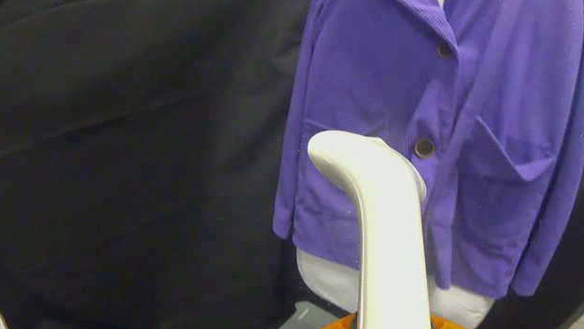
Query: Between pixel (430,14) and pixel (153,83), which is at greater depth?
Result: Pixel (153,83).
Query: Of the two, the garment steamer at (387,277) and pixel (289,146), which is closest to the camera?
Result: The garment steamer at (387,277).
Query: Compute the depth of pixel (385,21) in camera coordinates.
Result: 0.307 m.
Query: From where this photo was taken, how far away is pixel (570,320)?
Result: 0.227 m.
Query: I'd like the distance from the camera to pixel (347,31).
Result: 0.350 m.
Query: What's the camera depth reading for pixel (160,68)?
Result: 0.770 m.
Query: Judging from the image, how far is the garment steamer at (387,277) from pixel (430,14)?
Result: 0.288 m.
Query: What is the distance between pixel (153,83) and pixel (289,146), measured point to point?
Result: 0.552 m.
